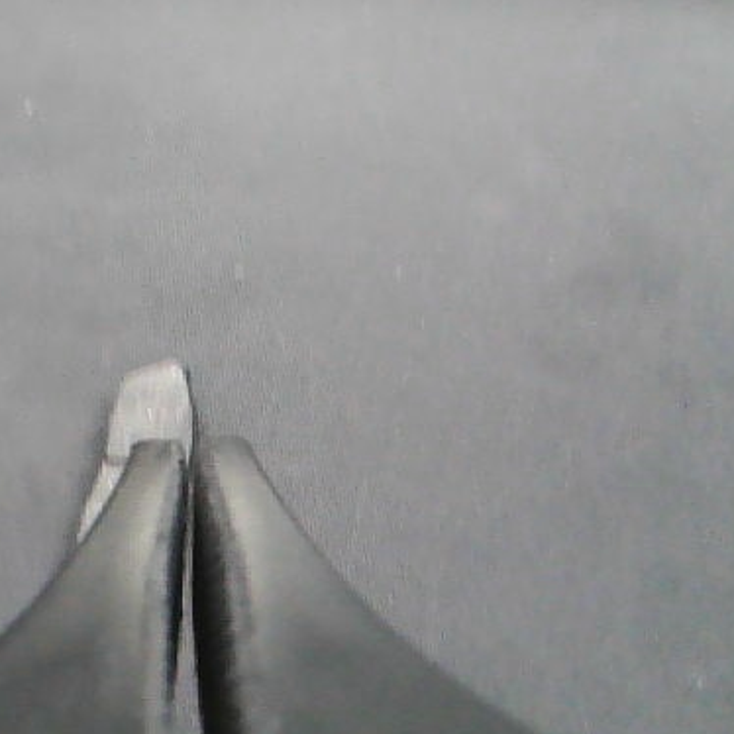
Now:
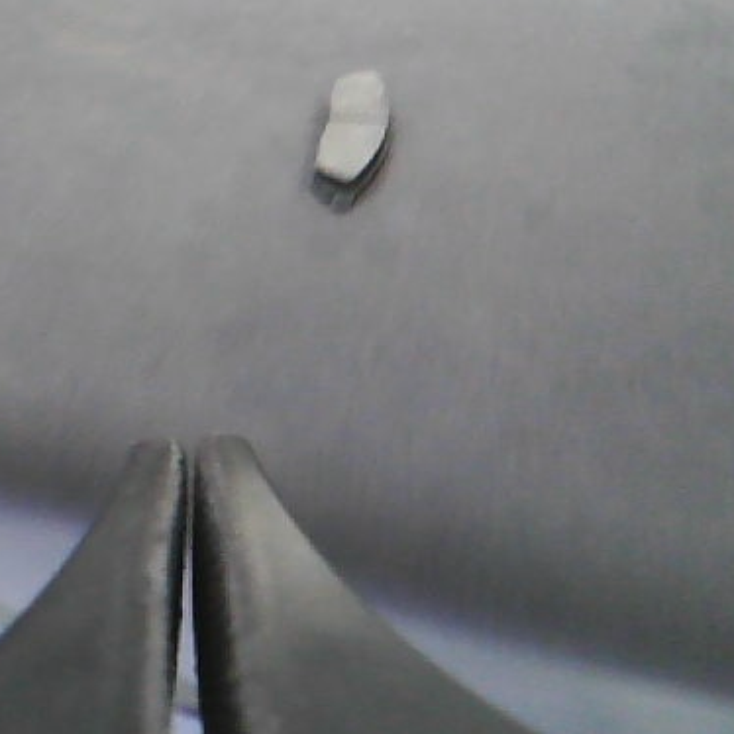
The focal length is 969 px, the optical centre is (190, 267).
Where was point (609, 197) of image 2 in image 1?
[503, 616]
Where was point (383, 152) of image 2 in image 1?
hidden
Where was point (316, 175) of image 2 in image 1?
hidden
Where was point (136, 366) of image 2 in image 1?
out of view
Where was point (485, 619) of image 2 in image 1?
out of view
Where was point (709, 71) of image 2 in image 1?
[647, 351]
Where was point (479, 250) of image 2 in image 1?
out of view
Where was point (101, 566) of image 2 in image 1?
on the gripper
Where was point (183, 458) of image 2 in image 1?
on the gripper
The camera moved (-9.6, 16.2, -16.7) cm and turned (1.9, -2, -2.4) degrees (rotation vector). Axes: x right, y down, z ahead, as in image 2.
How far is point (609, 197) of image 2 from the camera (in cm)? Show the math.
Match in image 1: (503, 616)
Lens distortion: small
Without the rotation = (503, 616) rotated by (-1.9, 2, 2.4) degrees = (529, 671)
Disparity in y = 671 - 197 = 474 px
Pixels from centre = 671 - 267 = 404 px
Depth = (focal length × move down - pixels from centre × move ahead) / disparity = (969 × 16.2 - 404 × (-16.7)) / 474 = (15697.8 - (-6746.8)) / 474 = 22444.6 / 474 = 47.4 cm
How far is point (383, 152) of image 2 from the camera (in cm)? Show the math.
Match in image 1: hidden, so can't triangulate
Depth by eye ≈ 51.4 cm
